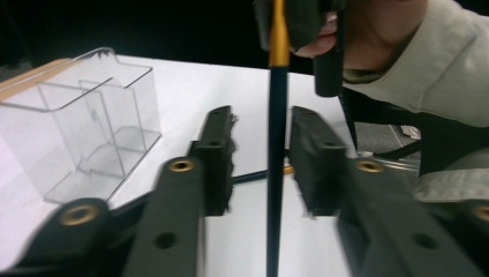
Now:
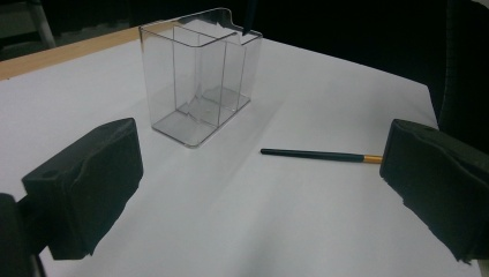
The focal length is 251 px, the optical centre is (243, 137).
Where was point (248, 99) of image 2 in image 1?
[159, 135]
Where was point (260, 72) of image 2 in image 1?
[171, 99]
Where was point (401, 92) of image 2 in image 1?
[311, 90]
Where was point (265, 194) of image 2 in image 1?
hidden
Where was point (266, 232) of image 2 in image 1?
out of view
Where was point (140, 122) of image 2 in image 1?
[27, 198]
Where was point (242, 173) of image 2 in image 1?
hidden
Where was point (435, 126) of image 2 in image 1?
[343, 118]
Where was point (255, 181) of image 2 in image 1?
hidden
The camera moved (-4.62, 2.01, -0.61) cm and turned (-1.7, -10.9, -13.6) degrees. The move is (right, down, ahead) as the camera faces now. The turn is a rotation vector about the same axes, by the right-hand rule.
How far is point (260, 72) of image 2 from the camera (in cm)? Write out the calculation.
Same point in image 1: (171, 99)
Lens distortion: small
With the camera's turn undone = (171, 99) rotated by (1.7, 10.9, 13.6) degrees = (231, 83)
Disparity in x = 231 - 260 = -29 px
Pixels from centre = 231 - 243 = -12 px
Depth = (focal length * move right - pixels from centre * move ahead) / disparity = (251 * (-4.62) - (-12) * (-0.61)) / (-29) = (-1159.62 - 7.32) / (-29) = -1166.94 / (-29) = 40.2 cm
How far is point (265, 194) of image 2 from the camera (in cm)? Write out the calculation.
Same point in image 1: hidden, so can't triangulate
Depth by eye ≈ 21.4 cm
